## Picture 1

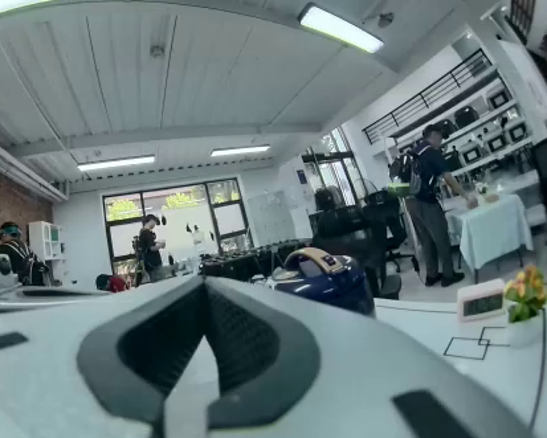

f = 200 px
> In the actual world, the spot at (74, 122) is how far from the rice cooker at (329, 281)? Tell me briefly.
About 2.92m.
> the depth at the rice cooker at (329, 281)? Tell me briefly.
The rice cooker at (329, 281) sits about 0.44m away.
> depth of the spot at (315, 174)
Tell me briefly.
About 6.40m from the camera.
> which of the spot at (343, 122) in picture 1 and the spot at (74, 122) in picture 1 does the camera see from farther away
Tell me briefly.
The farther one is the spot at (343, 122) in picture 1.
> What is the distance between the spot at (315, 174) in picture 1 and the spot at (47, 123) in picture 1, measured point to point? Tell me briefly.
Looks like 6.52m.
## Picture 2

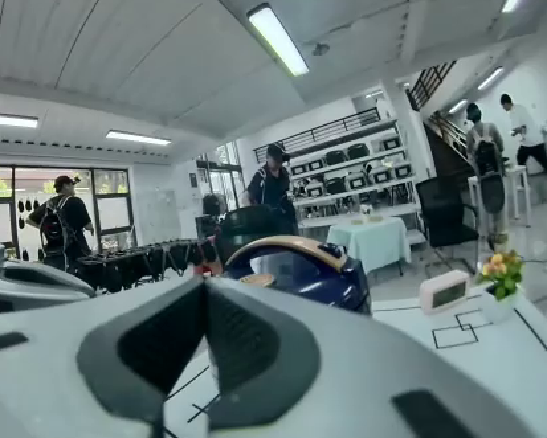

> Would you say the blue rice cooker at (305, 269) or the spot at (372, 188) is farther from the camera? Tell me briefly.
That would be the spot at (372, 188).
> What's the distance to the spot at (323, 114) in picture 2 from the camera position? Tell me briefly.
About 7.86m.
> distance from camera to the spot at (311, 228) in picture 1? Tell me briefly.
5.59m.
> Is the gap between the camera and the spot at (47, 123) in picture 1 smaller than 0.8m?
No
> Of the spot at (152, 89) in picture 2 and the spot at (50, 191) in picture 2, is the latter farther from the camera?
Yes
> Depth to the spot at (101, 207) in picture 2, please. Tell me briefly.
The camera is 3.17m from the spot at (101, 207) in picture 2.
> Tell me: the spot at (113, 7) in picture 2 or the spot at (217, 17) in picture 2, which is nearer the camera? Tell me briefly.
The spot at (113, 7) in picture 2 is in front.
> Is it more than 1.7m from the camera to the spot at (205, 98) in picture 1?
Yes
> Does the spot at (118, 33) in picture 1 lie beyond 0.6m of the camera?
Yes
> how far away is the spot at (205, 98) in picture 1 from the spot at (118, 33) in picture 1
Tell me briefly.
I get 1.35m.
